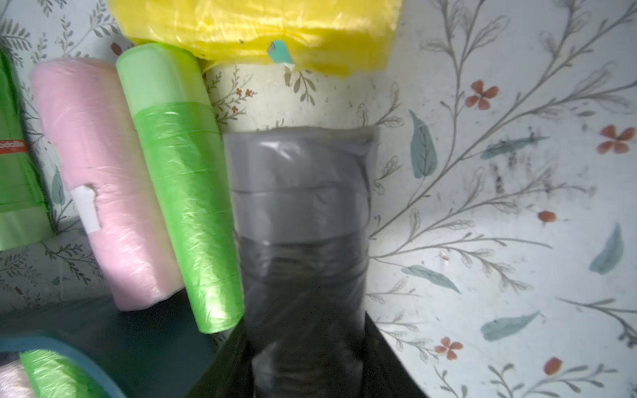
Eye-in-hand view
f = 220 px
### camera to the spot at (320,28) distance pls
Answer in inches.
3 inches.

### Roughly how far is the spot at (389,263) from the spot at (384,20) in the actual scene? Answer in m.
0.12 meters.

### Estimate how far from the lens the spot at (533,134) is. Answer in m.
0.11 meters.

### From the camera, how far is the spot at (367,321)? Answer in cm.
8 centimeters.

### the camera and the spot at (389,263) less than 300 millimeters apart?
Yes.

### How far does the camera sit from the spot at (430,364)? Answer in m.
0.15 meters.

